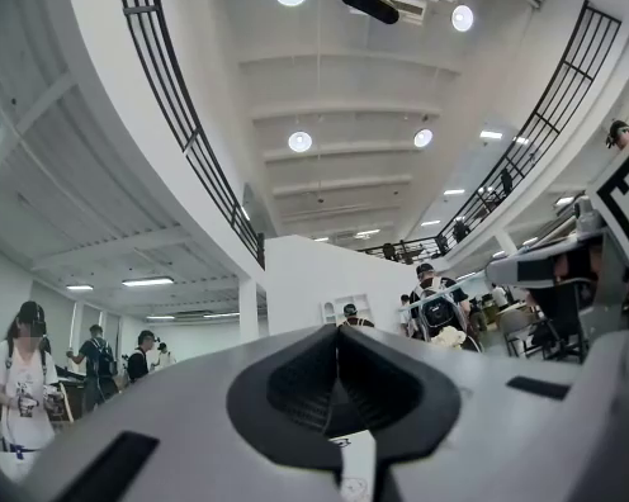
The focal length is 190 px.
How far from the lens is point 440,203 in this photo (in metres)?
7.502

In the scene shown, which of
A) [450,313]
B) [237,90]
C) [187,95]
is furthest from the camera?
[237,90]

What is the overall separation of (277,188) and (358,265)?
14.567 feet

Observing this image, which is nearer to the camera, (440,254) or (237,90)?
(237,90)

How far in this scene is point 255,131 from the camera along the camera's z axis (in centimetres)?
493.2

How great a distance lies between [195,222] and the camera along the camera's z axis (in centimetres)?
189.5

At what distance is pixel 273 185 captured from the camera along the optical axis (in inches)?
271.71

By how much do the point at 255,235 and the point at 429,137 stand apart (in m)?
5.273

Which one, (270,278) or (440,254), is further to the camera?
(440,254)

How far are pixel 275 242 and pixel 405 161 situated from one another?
580.5cm

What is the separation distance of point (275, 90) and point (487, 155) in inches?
304.56

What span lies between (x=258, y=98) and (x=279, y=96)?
1.856 ft

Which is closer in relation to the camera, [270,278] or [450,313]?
[450,313]

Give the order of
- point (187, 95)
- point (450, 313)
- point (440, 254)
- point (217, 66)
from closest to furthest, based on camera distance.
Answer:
point (450, 313), point (187, 95), point (217, 66), point (440, 254)

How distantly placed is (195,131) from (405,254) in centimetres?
692.3

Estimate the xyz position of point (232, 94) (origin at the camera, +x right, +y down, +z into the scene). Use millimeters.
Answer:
(-1918, -3395, 3322)

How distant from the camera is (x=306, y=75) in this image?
3.623 meters

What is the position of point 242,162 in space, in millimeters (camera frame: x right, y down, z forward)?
(-1764, -2079, 4229)

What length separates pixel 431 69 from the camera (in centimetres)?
340.6

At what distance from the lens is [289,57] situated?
3.185 meters

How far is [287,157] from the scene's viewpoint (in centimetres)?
576.8

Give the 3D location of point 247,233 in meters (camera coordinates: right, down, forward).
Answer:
(-1.546, -0.379, 4.366)

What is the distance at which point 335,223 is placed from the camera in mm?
9571
